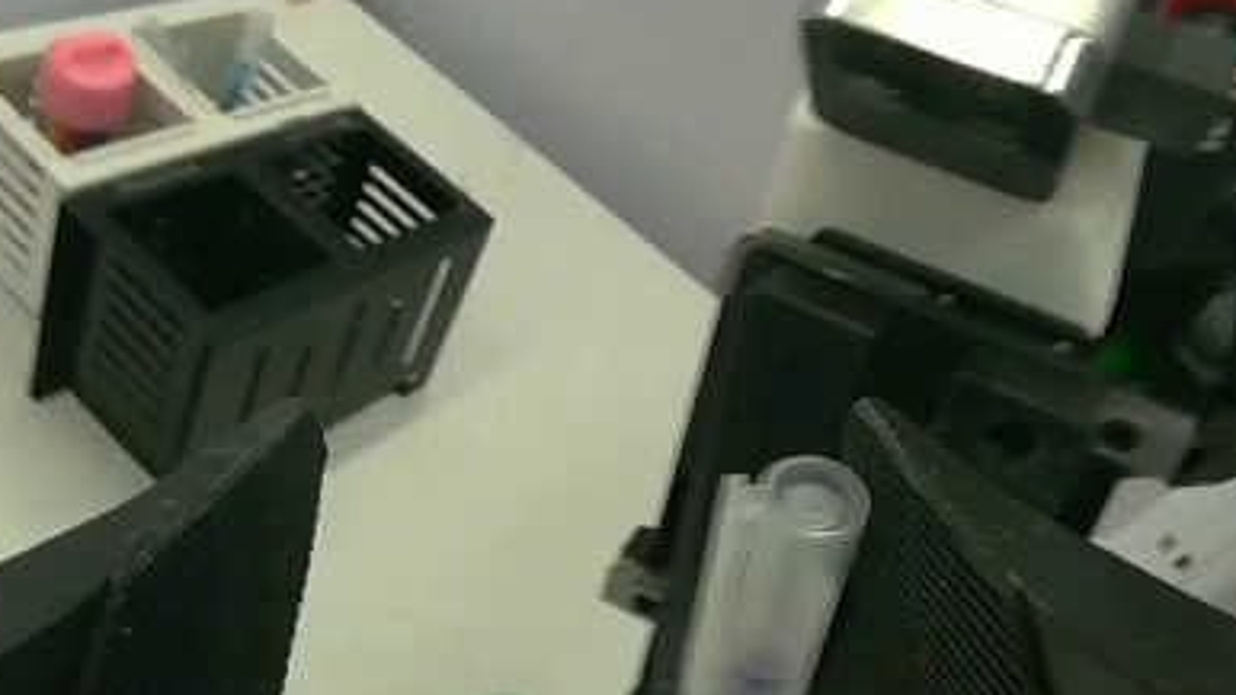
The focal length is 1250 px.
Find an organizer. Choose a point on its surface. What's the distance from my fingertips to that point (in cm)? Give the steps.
Where the fingertips would meet: pixel (568, 485), depth ~ 14.8 cm
Organizer: pixel (292, 261), depth ~ 61.1 cm
Forward = object depth - fingertip depth = 61.1 - 14.8 = 46.3 cm
Right of the fingertips ~ -16.1 cm
Down from the fingertips ~ -3.3 cm
Total distance = sqrt(forward**2 + right**2 + down**2) = sqrt(46.3**2 + (-16.1)**2 + (-3.3)**2) = 49.1 cm
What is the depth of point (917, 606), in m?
0.108
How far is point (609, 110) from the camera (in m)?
0.997
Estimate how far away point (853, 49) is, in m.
0.176
